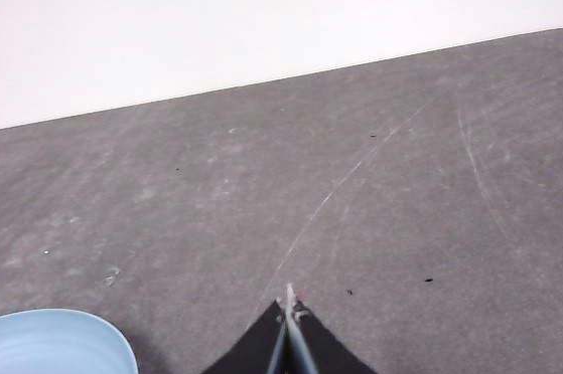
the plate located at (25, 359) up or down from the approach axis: down
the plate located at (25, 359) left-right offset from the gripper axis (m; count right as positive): -0.17
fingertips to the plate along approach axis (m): 0.13
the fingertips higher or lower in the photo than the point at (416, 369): higher
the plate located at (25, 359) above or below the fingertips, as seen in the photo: below
